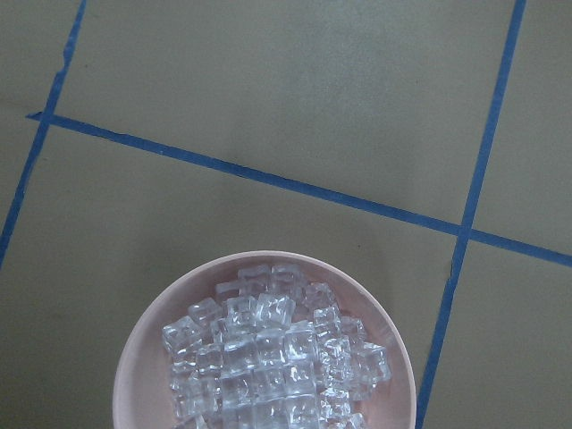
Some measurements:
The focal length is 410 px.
What distance is the surface at x=396, y=37 from the camera at?
39.6 centimetres
Tell me the distance from the viewpoint to the surface at x=155, y=177.
38.4 centimetres
What is the distance between the camera and the surface at x=24, y=194?
38.3 centimetres
Tell me the distance from the camera to the surface at x=380, y=19.
39.7 centimetres
Depth estimate for the surface at x=474, y=268, please.
37.9 centimetres
For this image, determine the depth of the surface at x=400, y=206.
38.3 centimetres
The surface at x=87, y=142 — depth?
38.7 centimetres
